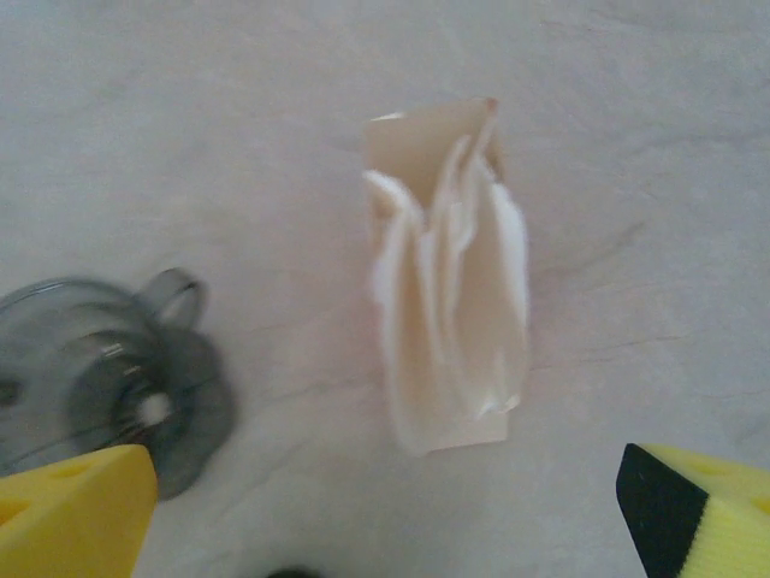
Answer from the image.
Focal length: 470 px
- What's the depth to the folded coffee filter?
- 17.7 cm.
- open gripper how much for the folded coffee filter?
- 5.9 cm.
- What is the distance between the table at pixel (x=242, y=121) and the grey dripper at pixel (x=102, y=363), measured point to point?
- 17.6 cm.
